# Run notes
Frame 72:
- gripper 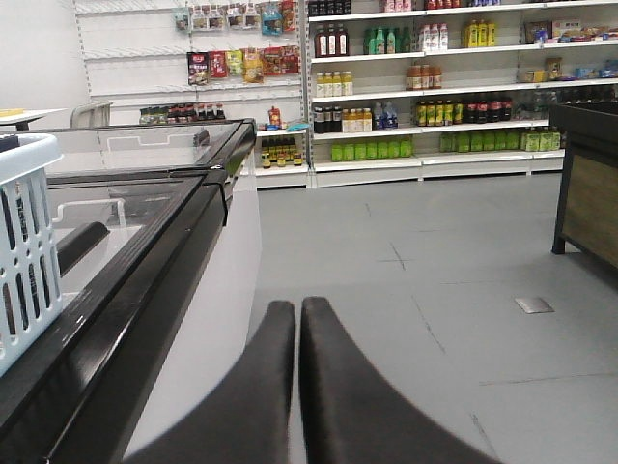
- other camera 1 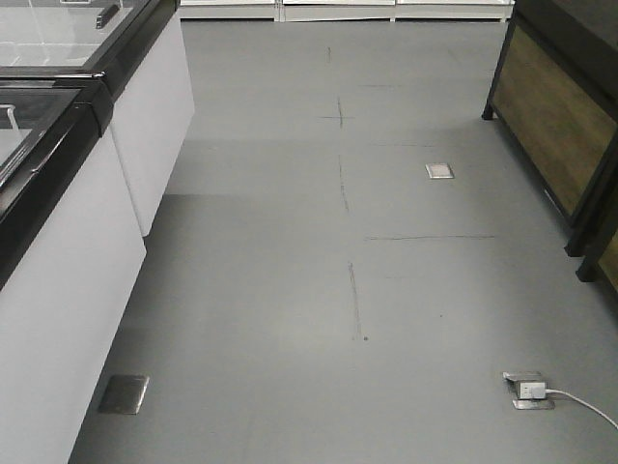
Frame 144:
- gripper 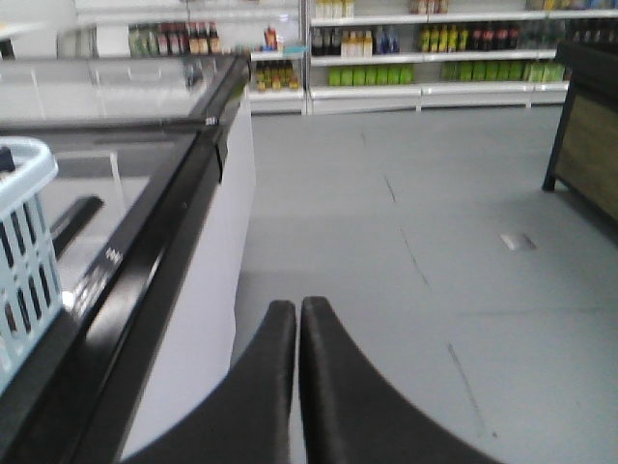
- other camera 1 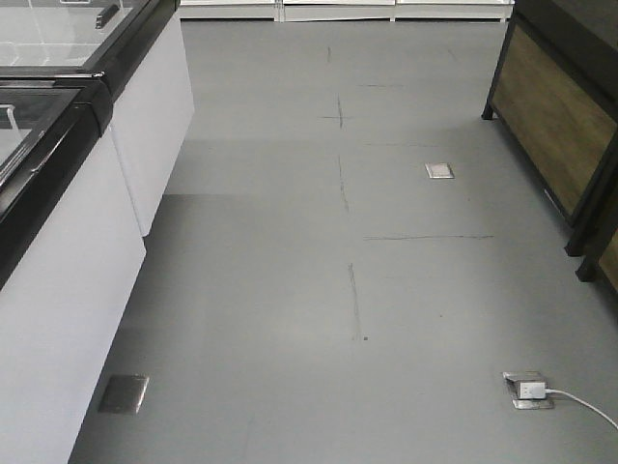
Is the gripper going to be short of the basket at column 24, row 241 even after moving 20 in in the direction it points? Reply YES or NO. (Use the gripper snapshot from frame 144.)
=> NO
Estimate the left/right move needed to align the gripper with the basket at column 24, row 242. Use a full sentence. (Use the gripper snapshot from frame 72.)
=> Relative to the jaws, the side-to-side position of the basket at column 24, row 242 is 7.8 in left.
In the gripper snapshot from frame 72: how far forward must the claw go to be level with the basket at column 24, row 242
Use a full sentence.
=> The remaining forward travel before the fingers are even with the basket at column 24, row 242 is 8.7 in.
